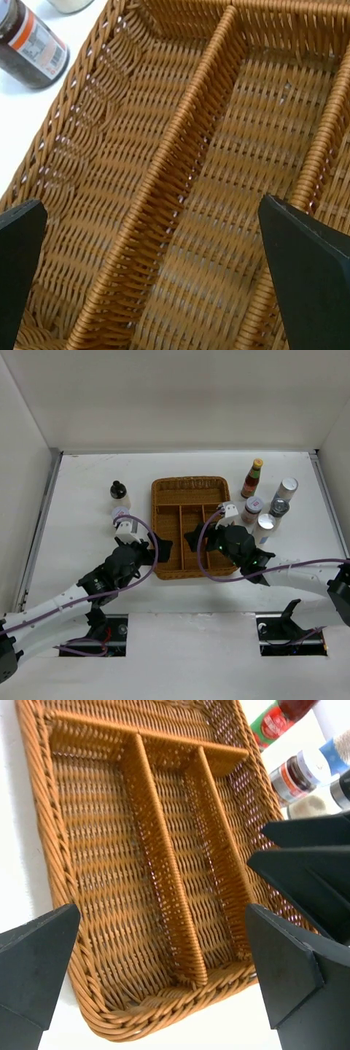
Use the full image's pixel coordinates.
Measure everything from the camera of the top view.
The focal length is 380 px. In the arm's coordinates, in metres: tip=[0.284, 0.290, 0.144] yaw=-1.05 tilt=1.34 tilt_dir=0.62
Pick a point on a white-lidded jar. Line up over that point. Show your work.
White-lidded jar: pixel (10, 30)
Where the gripper would land: (228, 257)
Offset right in the picture ~ -0.156 m
Offset up in the picture ~ 0.196 m
Picture right, in the arm's axes = (cos(yaw), sin(yaw)) = (cos(-1.05), sin(-1.05)) = (0.498, -0.867)
Picture up, in the arm's axes = (-sin(yaw), cos(yaw)) = (0.867, 0.498)
Move = offset right * picture right + offset up * picture up = -0.156 * (0.498, -0.867) + 0.196 * (0.867, 0.498) = (0.092, 0.233) m
Goal = tip + move = (0.284, 0.290) + (0.092, 0.233) = (0.376, 0.523) m
Distance to move = sqrt(0.092**2 + 0.233**2) = 0.251 m
Lined up before moving (within 0.02 m)? 0.251 >= 0.02, so no
